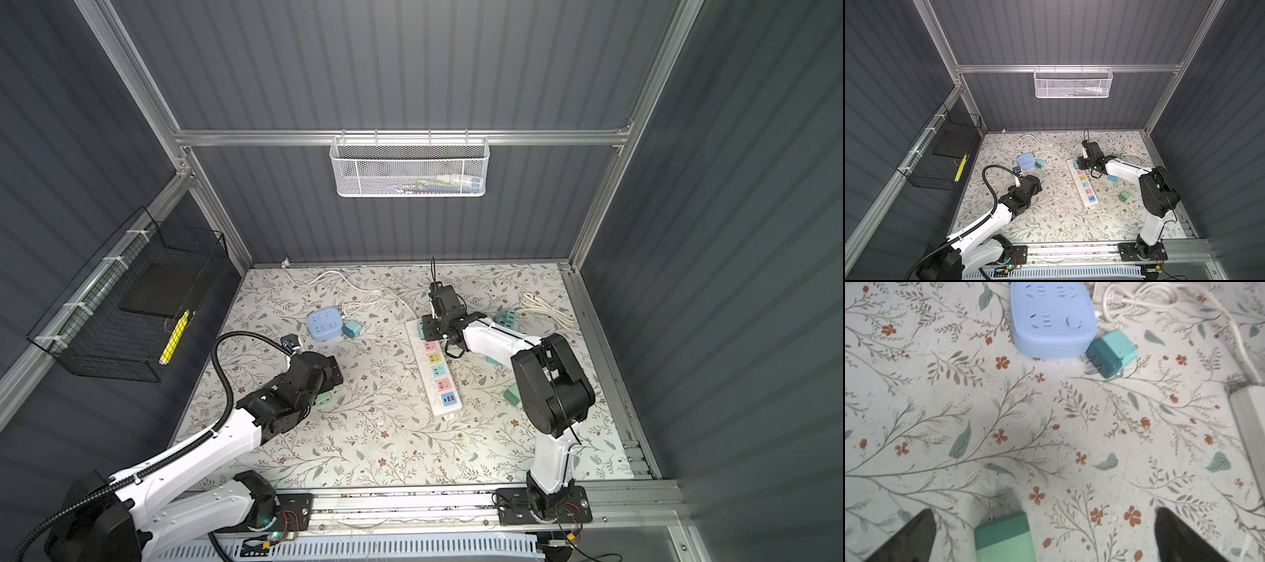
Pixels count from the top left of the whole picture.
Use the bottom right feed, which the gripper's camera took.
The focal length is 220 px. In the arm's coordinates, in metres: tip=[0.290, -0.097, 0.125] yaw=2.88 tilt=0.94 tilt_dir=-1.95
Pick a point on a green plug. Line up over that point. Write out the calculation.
Green plug: at (1004, 550)
Going straight down, the gripper lands at: (1023, 518)
Error right in the image ≈ -0.013 m
Error up in the image ≈ -0.019 m
Image right, in the arm's axes = (cos(yaw), sin(yaw)) = (cos(2.88), sin(2.88)) = (-0.966, 0.259)
Image up, in the arm's axes = (-sin(yaw), cos(yaw)) = (-0.259, -0.966)
Move = error right · image right + error up · image up = -0.013 · (-0.966, 0.259) + (-0.019) · (-0.259, -0.966) = (0.017, 0.015) m
Target = tip + move = (0.290, -0.097) + (0.017, 0.015) = (0.307, -0.082) m
Distance to move = √(0.017² + 0.015²) = 0.023 m
Already lined up (within 0.02 m)? 0.023 ≥ 0.02, so no
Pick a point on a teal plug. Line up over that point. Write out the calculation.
Teal plug: at (1111, 353)
Going straight down, the gripper lands at: (1023, 518)
Error right in the image ≈ 0.092 m
Error up in the image ≈ 0.151 m
Image right, in the arm's axes = (cos(yaw), sin(yaw)) = (cos(2.88), sin(2.88)) = (-0.966, 0.259)
Image up, in the arm's axes = (-sin(yaw), cos(yaw)) = (-0.259, -0.966)
Move = error right · image right + error up · image up = 0.092 · (-0.966, 0.259) + 0.151 · (-0.259, -0.966) = (-0.128, -0.122) m
Target = tip + move = (0.290, -0.097) + (-0.128, -0.122) = (0.162, -0.219) m
Distance to move = √((-0.128)² + (-0.122)²) = 0.177 m
Already lined up (within 0.02 m)? 0.177 ≥ 0.02, so no
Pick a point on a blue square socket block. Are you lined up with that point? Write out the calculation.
Blue square socket block: at (1051, 315)
Going straight down, the gripper lands at: (1023, 518)
Error right in the image ≈ 0.024 m
Error up in the image ≈ 0.189 m
Image right, in the arm's axes = (cos(yaw), sin(yaw)) = (cos(2.88), sin(2.88)) = (-0.966, 0.259)
Image up, in the arm's axes = (-sin(yaw), cos(yaw)) = (-0.259, -0.966)
Move = error right · image right + error up · image up = 0.024 · (-0.966, 0.259) + 0.189 · (-0.259, -0.966) = (-0.072, -0.176) m
Target = tip + move = (0.290, -0.097) + (-0.072, -0.176) = (0.218, -0.273) m
Distance to move = √((-0.072)² + (-0.176)²) = 0.190 m
Lined up (within 0.02 m)? 0.190 ≥ 0.02, so no
